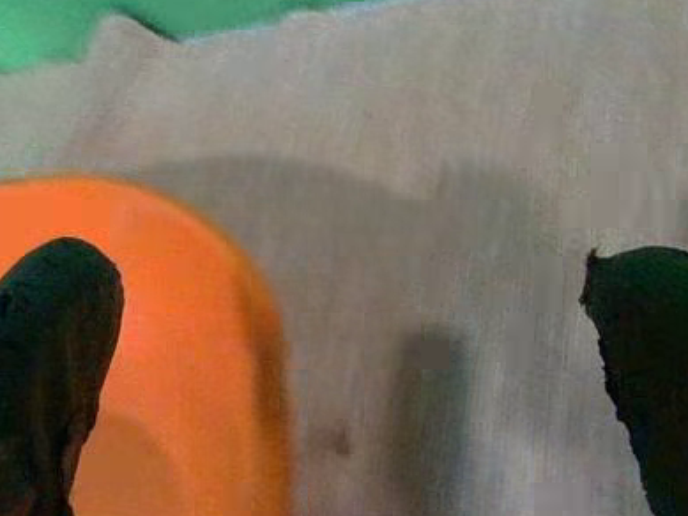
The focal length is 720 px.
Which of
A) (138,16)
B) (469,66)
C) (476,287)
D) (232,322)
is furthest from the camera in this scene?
(138,16)

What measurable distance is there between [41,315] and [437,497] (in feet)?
0.374

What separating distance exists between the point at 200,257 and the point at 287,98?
0.103m

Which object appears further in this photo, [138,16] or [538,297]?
[138,16]

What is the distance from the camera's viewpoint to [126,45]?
285 millimetres

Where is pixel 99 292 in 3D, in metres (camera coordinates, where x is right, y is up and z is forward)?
(-0.031, -0.004, 0.091)

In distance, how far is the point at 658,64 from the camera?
7.73 inches

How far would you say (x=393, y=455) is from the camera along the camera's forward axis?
6.87 inches

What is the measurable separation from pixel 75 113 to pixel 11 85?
0.255ft

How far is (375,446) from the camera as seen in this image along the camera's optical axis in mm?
177

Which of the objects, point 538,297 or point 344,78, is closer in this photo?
point 538,297

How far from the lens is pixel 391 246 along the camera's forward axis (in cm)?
20.6

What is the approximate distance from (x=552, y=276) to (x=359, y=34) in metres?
0.119

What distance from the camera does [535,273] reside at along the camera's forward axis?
183 mm

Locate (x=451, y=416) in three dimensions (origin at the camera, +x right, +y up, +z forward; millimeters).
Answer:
(25, -37, 174)

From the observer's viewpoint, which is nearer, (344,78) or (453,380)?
(453,380)

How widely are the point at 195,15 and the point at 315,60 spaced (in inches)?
2.05

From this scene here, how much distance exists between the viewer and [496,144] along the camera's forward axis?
0.679 feet

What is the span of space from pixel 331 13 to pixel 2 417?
0.711 feet

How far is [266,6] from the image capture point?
25.4 cm

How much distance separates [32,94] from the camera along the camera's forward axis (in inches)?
12.51

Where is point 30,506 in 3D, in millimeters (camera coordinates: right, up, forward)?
(-30, -24, 68)

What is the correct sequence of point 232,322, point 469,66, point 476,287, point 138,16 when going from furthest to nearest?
point 138,16
point 469,66
point 476,287
point 232,322
